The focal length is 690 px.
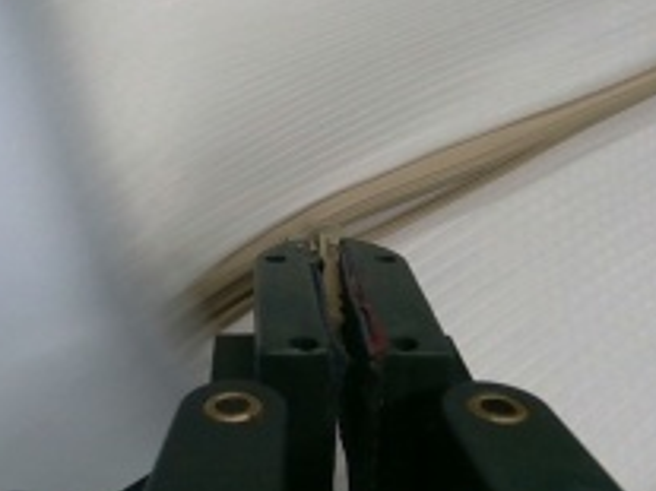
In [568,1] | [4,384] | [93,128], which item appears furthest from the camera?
[568,1]

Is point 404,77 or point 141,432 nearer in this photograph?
point 141,432

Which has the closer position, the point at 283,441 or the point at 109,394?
the point at 283,441

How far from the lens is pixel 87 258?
0.144 m

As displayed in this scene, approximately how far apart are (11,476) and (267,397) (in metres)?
0.058

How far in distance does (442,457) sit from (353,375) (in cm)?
1.8

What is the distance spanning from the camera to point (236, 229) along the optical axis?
0.539 feet

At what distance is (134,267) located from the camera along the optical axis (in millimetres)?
149

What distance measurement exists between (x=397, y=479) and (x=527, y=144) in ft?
0.499

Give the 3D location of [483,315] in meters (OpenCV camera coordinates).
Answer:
(0.038, 0.018, 0.177)

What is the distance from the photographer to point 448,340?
0.083 metres

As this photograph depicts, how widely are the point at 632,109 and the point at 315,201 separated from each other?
126mm

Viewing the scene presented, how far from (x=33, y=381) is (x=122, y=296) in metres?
0.029

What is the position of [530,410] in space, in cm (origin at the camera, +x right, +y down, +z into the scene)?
(2.1, 1.7, 7.3)

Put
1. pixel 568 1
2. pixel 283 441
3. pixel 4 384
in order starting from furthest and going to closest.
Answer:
1. pixel 568 1
2. pixel 4 384
3. pixel 283 441

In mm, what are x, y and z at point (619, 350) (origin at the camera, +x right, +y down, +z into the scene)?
(75, 27, 185)

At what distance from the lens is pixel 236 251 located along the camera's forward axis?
0.161 meters

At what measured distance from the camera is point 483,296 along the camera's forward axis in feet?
0.589

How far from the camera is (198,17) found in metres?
0.192

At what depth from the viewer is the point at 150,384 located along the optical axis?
0.132 metres

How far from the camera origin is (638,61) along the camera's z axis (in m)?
0.253

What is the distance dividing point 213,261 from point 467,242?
69 mm
